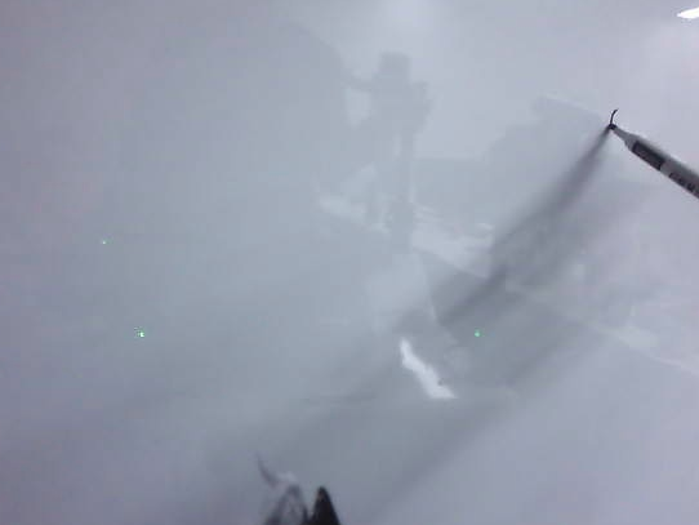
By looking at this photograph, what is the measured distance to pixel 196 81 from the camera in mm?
271

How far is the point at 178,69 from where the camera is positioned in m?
0.268

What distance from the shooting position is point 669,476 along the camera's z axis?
0.344 m

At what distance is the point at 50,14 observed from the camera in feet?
0.814

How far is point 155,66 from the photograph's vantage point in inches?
10.39

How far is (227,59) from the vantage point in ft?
0.904
